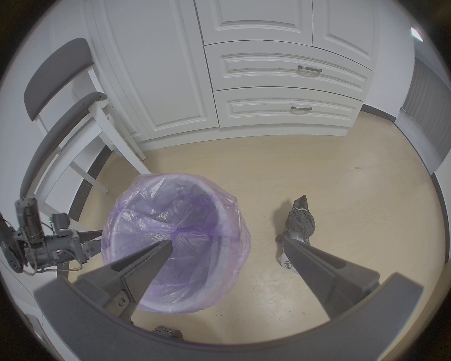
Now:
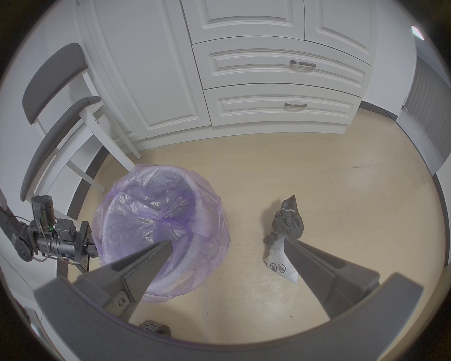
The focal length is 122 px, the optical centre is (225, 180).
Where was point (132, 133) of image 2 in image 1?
[137, 133]
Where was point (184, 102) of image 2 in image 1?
[193, 103]
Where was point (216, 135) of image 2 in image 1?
[223, 136]
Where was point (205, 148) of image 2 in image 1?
[213, 149]
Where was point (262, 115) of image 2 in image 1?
[269, 118]
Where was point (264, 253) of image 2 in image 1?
[277, 252]
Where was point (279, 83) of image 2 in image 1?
[287, 86]
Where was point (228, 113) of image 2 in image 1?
[237, 115]
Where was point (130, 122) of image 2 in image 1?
[136, 122]
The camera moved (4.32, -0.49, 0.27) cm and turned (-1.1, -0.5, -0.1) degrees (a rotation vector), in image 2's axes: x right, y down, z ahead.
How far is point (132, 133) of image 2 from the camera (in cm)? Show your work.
Match in image 1: (137, 133)
Lens distortion: too large to triangulate
Estimated depth ≈ 57.9 cm
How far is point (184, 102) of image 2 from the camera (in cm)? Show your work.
Match in image 1: (193, 103)
Lens distortion: too large to triangulate
Estimated depth ≈ 46.5 cm
